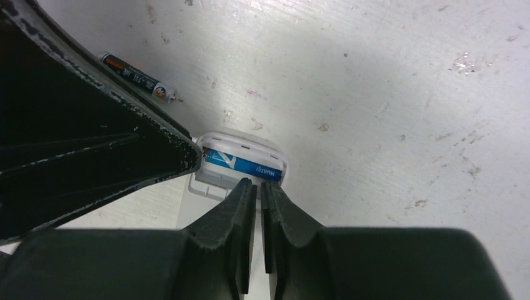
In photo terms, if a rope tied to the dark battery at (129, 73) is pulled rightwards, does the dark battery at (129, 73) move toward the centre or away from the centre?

toward the centre

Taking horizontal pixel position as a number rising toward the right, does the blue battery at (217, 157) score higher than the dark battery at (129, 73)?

yes

